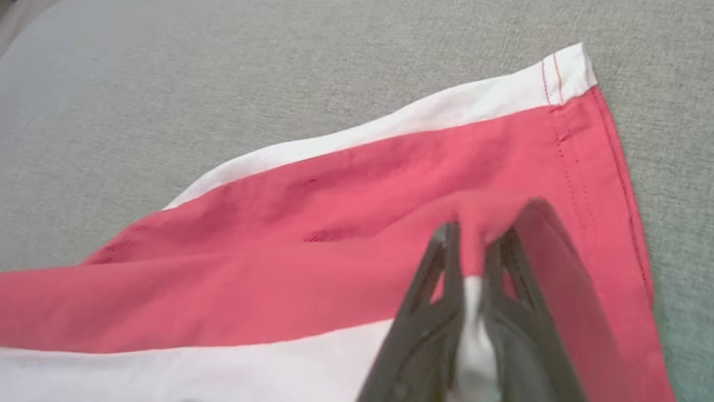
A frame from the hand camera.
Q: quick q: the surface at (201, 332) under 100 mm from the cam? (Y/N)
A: N
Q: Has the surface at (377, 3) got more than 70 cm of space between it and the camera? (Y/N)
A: N
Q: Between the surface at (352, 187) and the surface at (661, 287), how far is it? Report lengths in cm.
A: It comes to 12.0 cm.
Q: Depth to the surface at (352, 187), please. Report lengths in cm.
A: Maybe 20.8 cm.
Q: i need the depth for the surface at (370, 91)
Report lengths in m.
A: Roughly 0.244 m.
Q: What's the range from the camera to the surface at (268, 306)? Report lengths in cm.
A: That's 16.0 cm.
